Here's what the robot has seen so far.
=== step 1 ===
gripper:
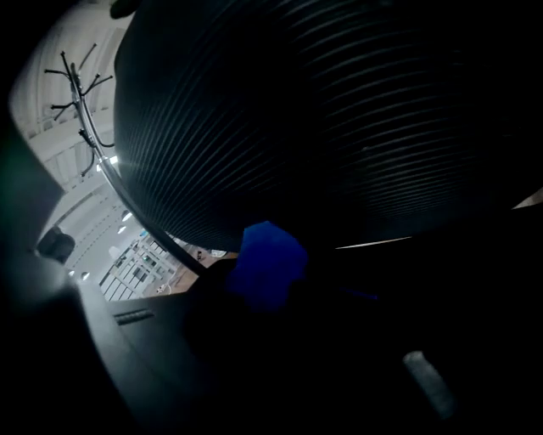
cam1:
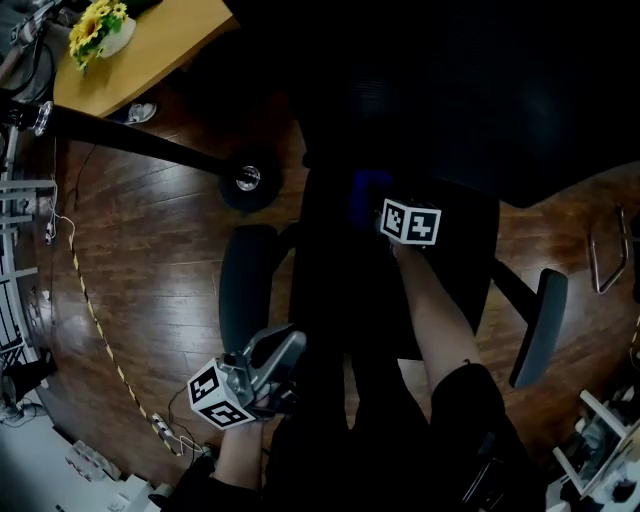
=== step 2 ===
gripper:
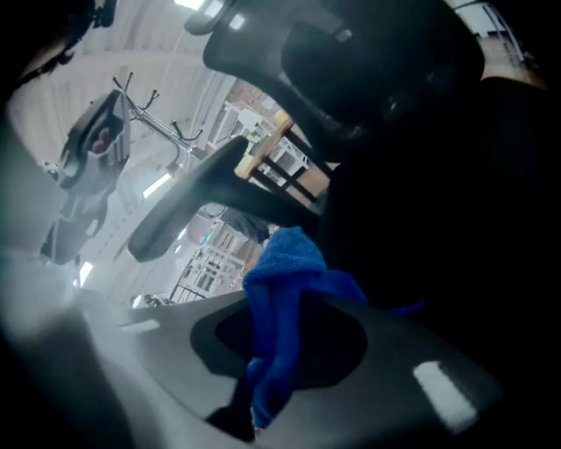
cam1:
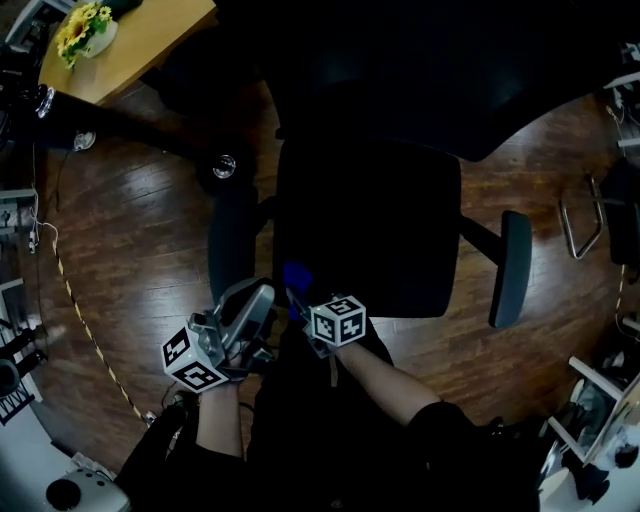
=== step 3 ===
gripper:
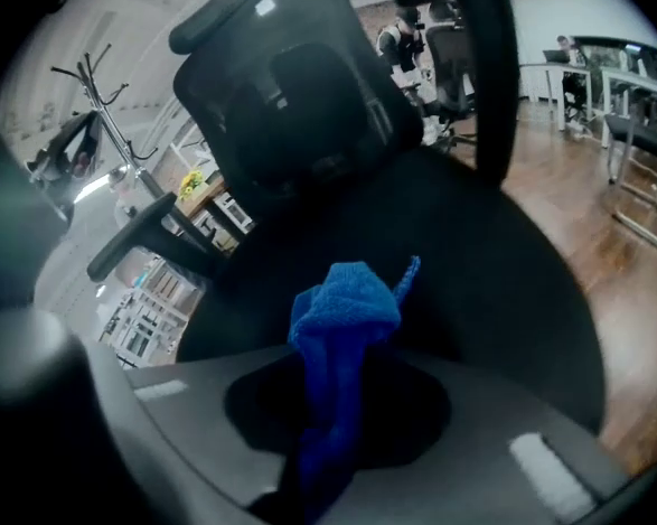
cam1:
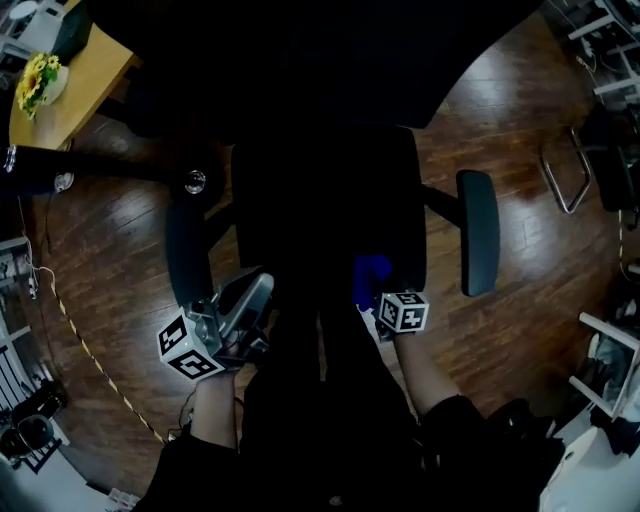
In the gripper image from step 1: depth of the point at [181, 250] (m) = 0.42
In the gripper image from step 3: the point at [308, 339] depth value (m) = 0.08
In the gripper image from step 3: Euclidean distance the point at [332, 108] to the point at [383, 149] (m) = 0.13
